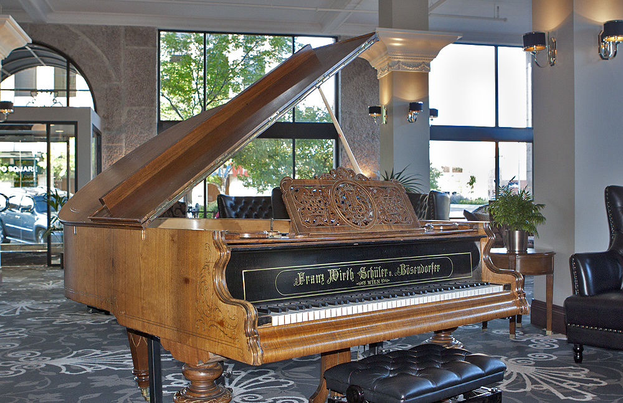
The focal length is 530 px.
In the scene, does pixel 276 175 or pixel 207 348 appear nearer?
pixel 207 348

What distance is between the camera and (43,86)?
10.0 meters

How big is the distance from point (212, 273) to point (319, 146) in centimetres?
991

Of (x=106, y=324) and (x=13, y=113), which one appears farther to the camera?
(x=13, y=113)

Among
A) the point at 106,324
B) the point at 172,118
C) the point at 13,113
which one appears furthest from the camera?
the point at 172,118

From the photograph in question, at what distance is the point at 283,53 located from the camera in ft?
37.4

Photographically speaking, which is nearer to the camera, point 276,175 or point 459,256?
point 459,256

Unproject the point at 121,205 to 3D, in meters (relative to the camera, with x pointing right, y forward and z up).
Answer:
(-0.79, 2.18, -0.02)

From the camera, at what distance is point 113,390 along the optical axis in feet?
9.95

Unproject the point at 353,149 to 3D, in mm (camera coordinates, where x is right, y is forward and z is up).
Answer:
(906, 11320, 1114)

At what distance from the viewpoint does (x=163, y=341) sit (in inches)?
73.6

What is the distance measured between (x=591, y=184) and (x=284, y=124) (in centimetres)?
759

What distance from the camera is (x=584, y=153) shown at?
4227 mm

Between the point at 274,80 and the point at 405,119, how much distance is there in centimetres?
561

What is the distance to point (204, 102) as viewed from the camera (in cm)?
1104

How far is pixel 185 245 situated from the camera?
1.77m

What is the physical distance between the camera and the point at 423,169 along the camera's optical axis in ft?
26.8

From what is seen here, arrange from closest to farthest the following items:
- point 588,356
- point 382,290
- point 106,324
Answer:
point 382,290, point 588,356, point 106,324

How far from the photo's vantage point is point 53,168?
927 cm

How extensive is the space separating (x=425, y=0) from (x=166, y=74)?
557cm

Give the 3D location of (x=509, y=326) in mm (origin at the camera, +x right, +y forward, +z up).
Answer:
(1619, 4285, -1021)

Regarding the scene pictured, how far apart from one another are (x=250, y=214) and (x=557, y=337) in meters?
3.51

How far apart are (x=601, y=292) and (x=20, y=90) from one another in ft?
33.7
